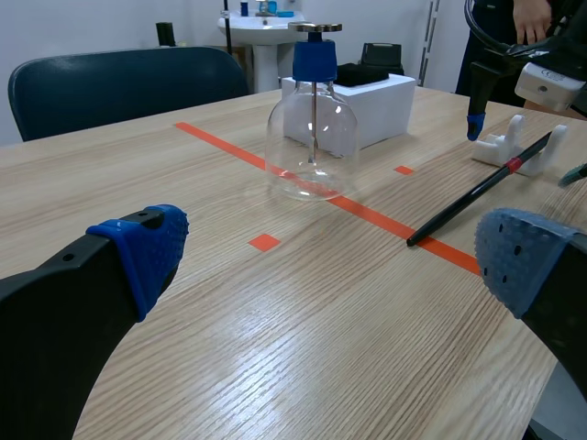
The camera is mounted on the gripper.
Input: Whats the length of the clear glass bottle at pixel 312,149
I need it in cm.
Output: At full length, the clear glass bottle at pixel 312,149 measures close to 14.8 cm.
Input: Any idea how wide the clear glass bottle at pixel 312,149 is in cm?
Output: To grasp the clear glass bottle at pixel 312,149, the gripper must open about 8.0 cm.
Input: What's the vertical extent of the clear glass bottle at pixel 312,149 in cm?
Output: The clear glass bottle at pixel 312,149 stands 13.7 cm high.
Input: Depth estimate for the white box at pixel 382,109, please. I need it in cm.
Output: The picture puts the white box at pixel 382,109 at a depth of 47.9 cm.
